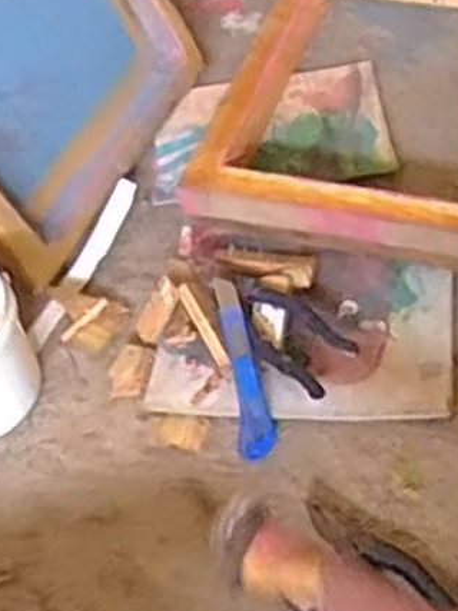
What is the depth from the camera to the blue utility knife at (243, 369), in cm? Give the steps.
Opposite edges: (227, 280), (256, 461)
Actual size across the view ≈ 16.5 cm
Size in the image = √((256 - 227)² + (461 - 280)²) = 183 px
Focal length ≈ 920 px
Distance = focal length · actual size / size in the image = 920 · 16.5 / 183 = 83.0 cm
